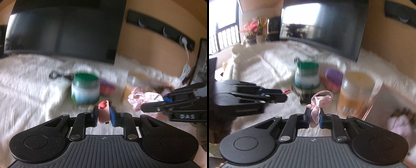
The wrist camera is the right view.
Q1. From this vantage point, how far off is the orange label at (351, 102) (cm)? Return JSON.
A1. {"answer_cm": 19.1}

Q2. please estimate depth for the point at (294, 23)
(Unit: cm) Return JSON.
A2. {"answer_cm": 52.8}

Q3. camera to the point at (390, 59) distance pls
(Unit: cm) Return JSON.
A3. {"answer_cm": 29.4}

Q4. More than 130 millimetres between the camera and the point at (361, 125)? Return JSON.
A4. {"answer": false}

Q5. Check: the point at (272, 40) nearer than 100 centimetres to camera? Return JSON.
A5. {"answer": true}

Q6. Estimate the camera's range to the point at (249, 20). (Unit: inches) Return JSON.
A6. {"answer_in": 39.8}

